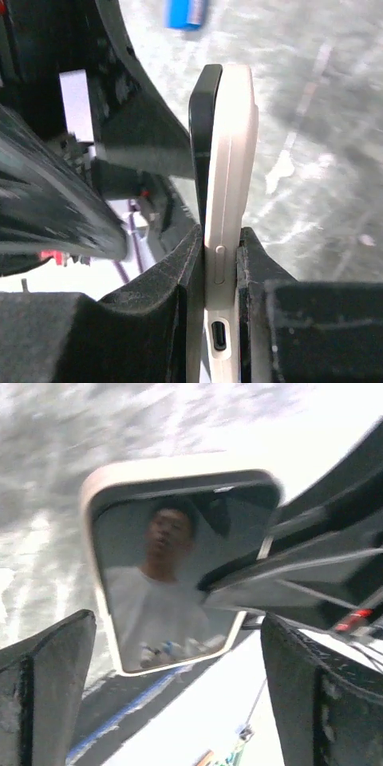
[request] Is the pale beige phone case at (230, 159) in excess of 3.1 in from the lens?
[reply] yes
[request] From the spot at pixel (311, 76), how far is the black phone at (204, 120)?
[reply] roughly 5.0 in
[request] Given 6.4 in, is the black phone at (204, 120) nearer the camera than that?
[reply] yes
[request] How far into the scene is the spot at pixel (249, 218), counting from the camera?
[reply] roughly 11.1 in
